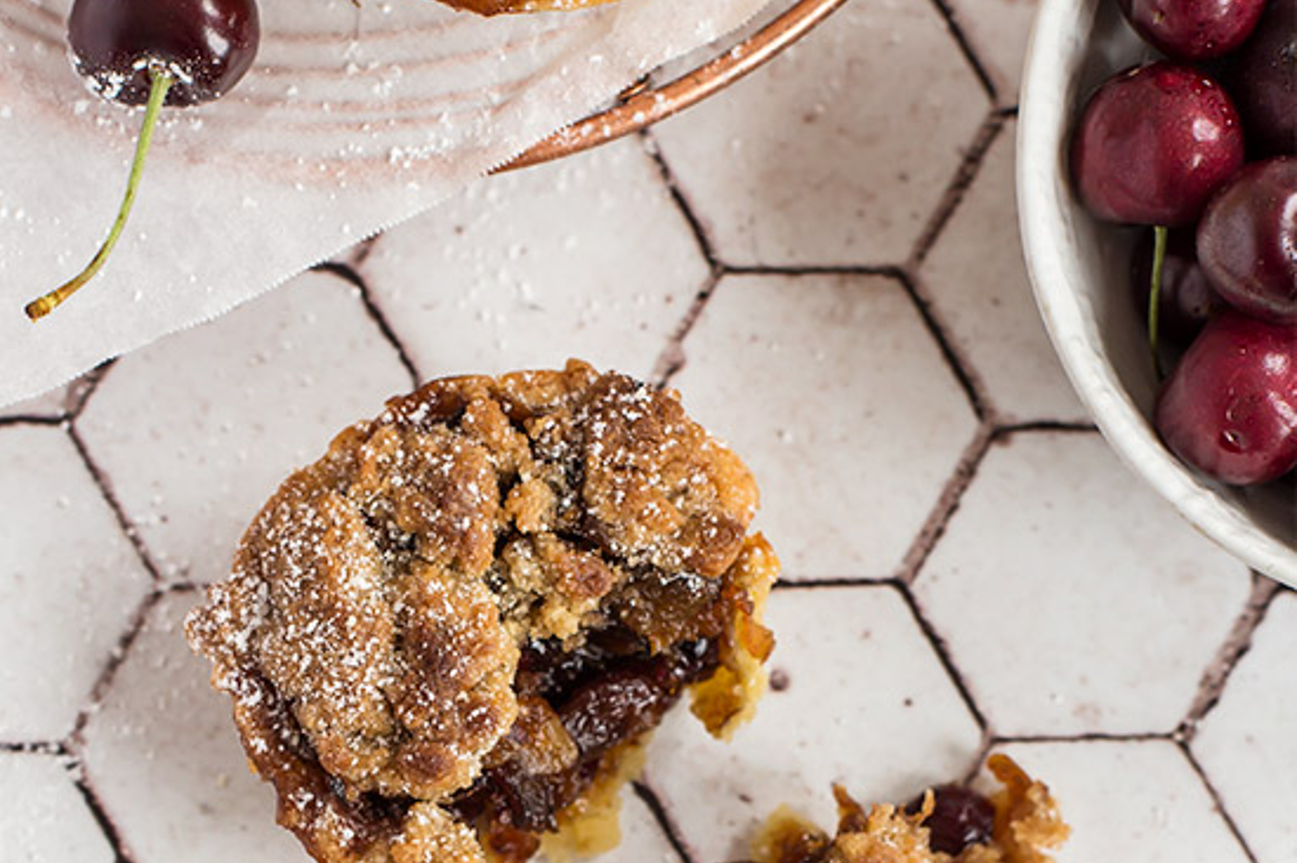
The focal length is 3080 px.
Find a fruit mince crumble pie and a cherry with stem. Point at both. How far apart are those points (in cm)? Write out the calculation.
Fruit mince crumble pie: at (486, 626), depth ≈ 42.2 cm
Cherry with stem: at (156, 48), depth ≈ 41.5 cm
Gap in the image plane ≈ 8.9 cm
Depth gap = 42.2 − 41.5 = 0.7 cm
Straight-line distance = √(gap in the image plane² + depth gap²) = √(8.9² + 0.7²) = 8.9 cm
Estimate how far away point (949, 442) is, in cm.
47.6
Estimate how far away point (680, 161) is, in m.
0.471
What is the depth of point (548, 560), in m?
0.426
